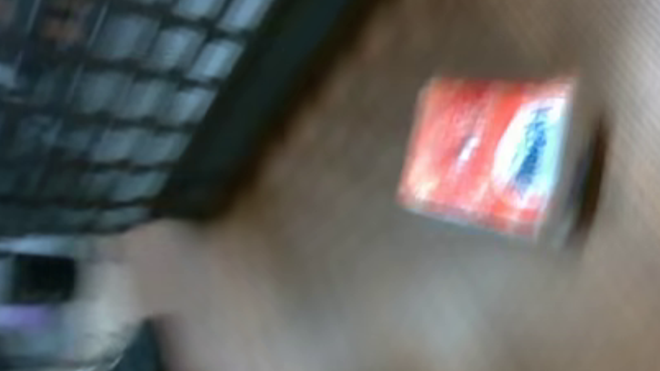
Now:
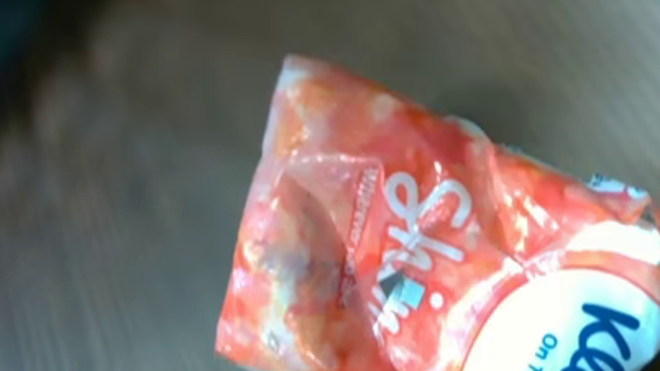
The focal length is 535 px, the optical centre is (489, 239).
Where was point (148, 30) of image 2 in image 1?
[348, 83]
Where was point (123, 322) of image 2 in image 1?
[345, 241]
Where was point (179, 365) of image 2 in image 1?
[379, 257]
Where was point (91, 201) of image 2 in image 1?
[320, 180]
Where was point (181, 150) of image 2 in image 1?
[372, 144]
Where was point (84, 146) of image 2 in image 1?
[314, 151]
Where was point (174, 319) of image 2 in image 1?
[375, 234]
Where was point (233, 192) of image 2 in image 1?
[404, 162]
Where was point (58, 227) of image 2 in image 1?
[301, 198]
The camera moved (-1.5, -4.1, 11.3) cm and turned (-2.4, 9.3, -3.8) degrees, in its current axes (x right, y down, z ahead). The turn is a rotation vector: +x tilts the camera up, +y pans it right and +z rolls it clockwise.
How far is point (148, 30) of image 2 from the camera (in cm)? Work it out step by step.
In image 1: (348, 83)
Lens distortion: small
Without the rotation = (348, 83) rotated by (2.4, -9.3, 3.8) degrees = (260, 36)
Shift in x = 260 - 148 = 112 px
Pixels from centre = 260 - 489 = -229 px
Depth = (focal length · move right - pixels from centre · move ahead) / shift = (535 · (-1.5) - (-229) · 11.3) / 112 = (-802.5 - (-2587.7)) / 112 = 1785.2 / 112 = 15.9 cm
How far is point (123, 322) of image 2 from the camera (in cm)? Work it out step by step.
In image 1: (345, 241)
Lens distortion: small
Without the rotation = (345, 241) rotated by (2.4, -9.3, 3.8) degrees = (248, 205)
Shift in x = 248 - 123 = 125 px
Pixels from centre = 248 - 489 = -241 px
Depth = (focal length · move right - pixels from centre · move ahead) / shift = (535 · (-1.5) - (-241) · 11.3) / 125 = (-802.5 - (-2723.3)) / 125 = 1920.8 / 125 = 15.4 cm
